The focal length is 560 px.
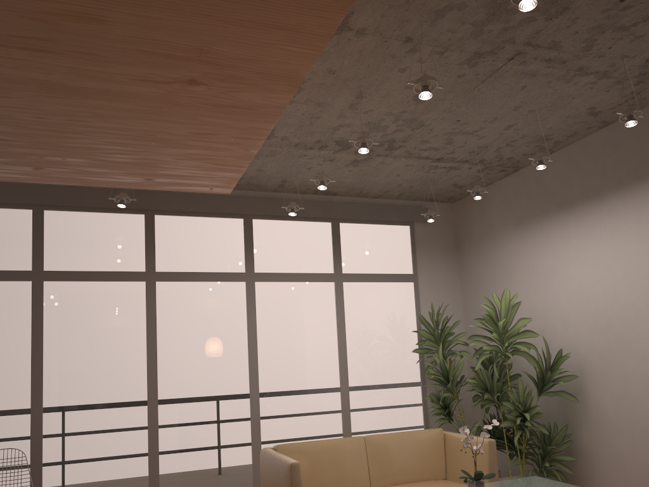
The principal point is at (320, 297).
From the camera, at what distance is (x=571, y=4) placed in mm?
3109

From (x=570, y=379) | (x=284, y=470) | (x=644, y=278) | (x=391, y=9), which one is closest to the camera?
(x=391, y=9)

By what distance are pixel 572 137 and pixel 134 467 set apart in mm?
5102

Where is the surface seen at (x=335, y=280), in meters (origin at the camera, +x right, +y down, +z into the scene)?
(0.17, -0.19, 6.31)

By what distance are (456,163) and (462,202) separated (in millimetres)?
1334

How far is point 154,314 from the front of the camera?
5586mm

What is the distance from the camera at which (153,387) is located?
216 inches

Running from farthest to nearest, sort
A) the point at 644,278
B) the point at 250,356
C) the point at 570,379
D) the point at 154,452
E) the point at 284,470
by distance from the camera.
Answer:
the point at 250,356 → the point at 154,452 → the point at 570,379 → the point at 644,278 → the point at 284,470

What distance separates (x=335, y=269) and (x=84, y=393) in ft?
9.48

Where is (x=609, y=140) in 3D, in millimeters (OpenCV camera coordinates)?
(2493, -1357, 4825)

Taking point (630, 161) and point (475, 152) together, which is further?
point (475, 152)

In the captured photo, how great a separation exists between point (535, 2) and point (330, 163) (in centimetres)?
317

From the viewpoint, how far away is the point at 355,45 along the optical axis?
3412mm

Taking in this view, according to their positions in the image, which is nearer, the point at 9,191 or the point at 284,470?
the point at 284,470

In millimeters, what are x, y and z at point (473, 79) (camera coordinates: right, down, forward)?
(1071, -1522, 3903)

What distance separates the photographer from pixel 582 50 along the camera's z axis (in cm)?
360

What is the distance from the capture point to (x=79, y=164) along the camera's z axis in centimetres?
302

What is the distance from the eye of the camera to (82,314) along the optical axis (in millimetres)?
5362

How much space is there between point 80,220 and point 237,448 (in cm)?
274

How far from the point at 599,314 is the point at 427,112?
7.68 ft

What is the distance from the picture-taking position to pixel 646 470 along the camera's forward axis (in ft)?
14.8

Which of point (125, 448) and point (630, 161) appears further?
point (125, 448)

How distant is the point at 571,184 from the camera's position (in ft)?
17.1
